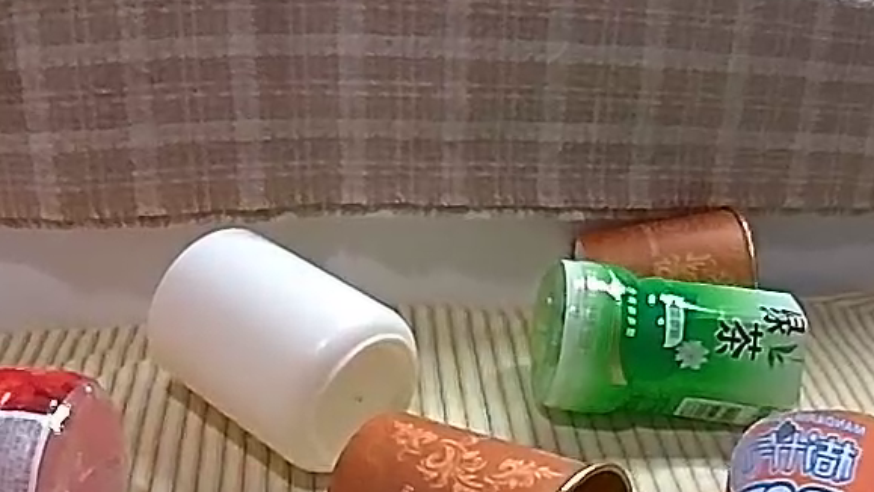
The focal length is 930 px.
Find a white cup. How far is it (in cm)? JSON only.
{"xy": [281, 346], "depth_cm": 34.4}
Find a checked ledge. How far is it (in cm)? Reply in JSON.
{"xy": [334, 97], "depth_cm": 41.2}
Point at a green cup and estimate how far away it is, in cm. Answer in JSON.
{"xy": [666, 346], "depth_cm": 37.2}
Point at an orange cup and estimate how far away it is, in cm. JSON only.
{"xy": [666, 243], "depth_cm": 42.8}
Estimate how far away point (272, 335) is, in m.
0.348
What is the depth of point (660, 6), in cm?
39.7
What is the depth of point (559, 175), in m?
0.443
